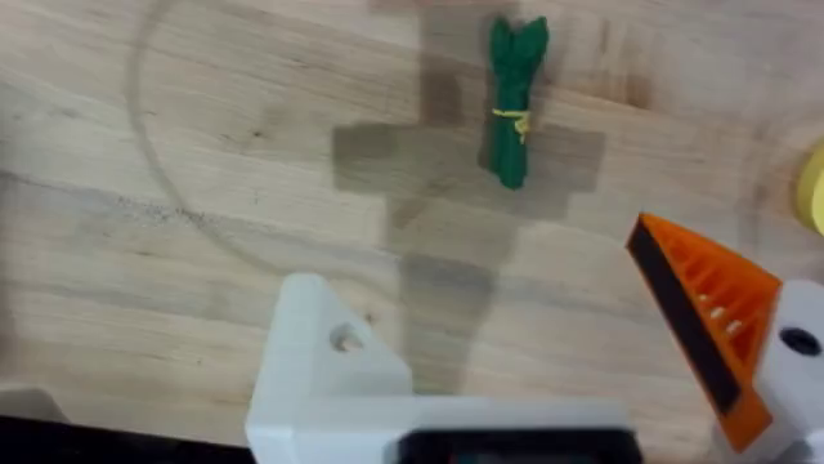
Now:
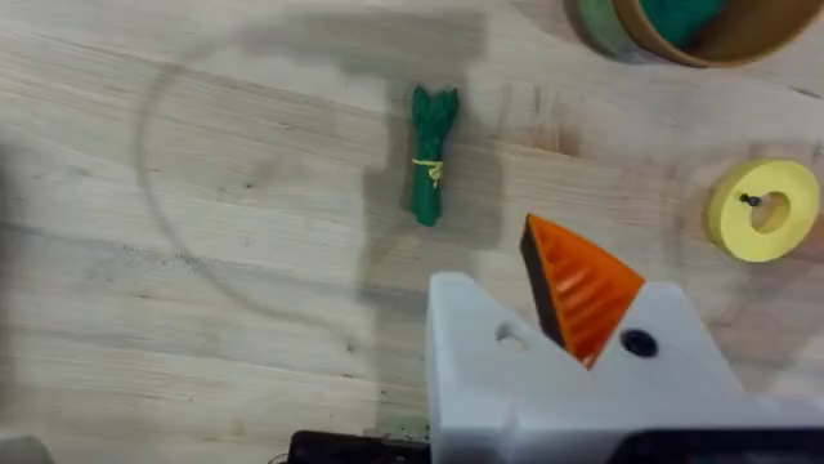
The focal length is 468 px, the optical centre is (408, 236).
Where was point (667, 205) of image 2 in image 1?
[749, 172]
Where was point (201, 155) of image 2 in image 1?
[201, 96]
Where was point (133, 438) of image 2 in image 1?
[141, 397]
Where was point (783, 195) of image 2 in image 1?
out of view
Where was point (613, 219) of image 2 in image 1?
[681, 186]
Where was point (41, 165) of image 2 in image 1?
[22, 103]
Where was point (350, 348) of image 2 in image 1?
[370, 317]
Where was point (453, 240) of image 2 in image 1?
[490, 204]
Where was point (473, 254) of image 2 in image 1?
[512, 221]
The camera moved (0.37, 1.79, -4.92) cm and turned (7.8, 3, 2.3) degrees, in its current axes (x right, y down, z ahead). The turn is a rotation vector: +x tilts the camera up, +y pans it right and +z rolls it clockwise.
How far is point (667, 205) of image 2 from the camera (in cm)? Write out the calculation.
Match in image 1: (749, 172)
Lens distortion: small
With the camera's turn undone = (749, 172) rotated by (-7.8, -3, -2.3) degrees = (708, 225)
Shift in x = 708 - 667 = 41 px
Pixels from centre = 708 - 408 = 300 px
Depth = (focal length · move right - pixels from centre · move ahead) / shift = (468 · 0.37 - 300 · (-4.92)) / 41 = (173.16 - (-1476)) / 41 = 1649.16 / 41 = 40.2 cm
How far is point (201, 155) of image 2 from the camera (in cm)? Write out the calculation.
Match in image 1: (201, 96)
Lens distortion: small
With the camera's turn undone = (201, 96) rotated by (-7.8, -3, -2.3) degrees = (173, 169)
Shift in x = 173 - 201 = -28 px
Pixels from centre = 173 - 408 = -235 px
Depth = (focal length · move right - pixels from centre · move ahead) / shift = (468 · 0.37 - (-235) · (-4.92)) / (-28) = (173.16 - 1156.2) / (-28) = -983.04 / (-28) = 35.1 cm
